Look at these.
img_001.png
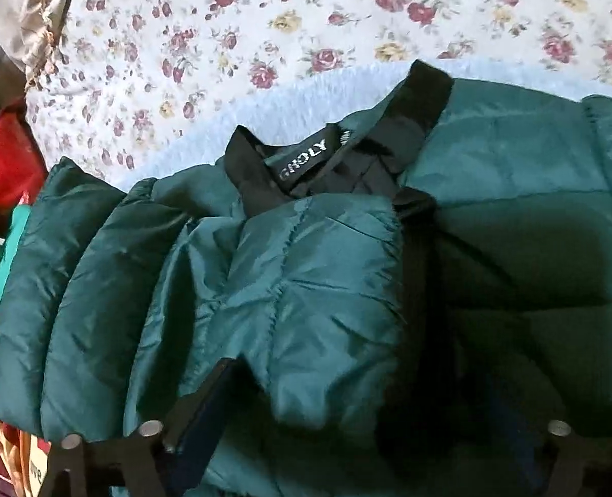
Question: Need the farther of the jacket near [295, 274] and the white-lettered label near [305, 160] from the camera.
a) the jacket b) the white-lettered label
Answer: b) the white-lettered label

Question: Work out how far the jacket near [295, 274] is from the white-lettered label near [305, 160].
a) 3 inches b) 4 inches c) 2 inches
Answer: b) 4 inches

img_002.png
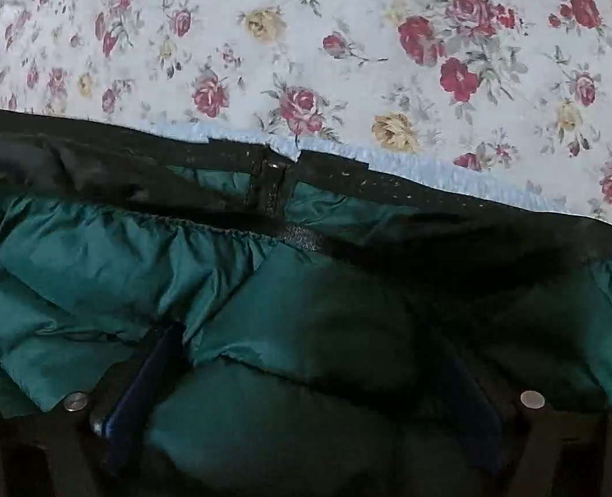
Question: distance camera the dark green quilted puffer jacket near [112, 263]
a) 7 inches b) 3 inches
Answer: a) 7 inches

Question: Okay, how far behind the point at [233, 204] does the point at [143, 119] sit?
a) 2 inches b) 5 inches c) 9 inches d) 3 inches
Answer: a) 2 inches

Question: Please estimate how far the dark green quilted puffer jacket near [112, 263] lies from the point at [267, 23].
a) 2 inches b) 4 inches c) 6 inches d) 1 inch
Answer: c) 6 inches

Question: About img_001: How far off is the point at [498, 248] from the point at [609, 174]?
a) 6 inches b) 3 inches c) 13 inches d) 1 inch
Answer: b) 3 inches

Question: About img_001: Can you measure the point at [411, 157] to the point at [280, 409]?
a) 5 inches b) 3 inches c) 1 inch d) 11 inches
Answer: a) 5 inches

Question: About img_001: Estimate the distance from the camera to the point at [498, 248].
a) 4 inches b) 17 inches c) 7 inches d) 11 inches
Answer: a) 4 inches

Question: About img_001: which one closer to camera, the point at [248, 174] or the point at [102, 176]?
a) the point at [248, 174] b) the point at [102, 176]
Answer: a) the point at [248, 174]

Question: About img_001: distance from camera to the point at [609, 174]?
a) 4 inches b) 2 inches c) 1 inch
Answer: a) 4 inches

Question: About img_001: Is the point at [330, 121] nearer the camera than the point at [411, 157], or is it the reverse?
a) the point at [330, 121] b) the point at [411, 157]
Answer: b) the point at [411, 157]

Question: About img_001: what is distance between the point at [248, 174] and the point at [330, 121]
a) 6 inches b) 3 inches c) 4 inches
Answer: b) 3 inches

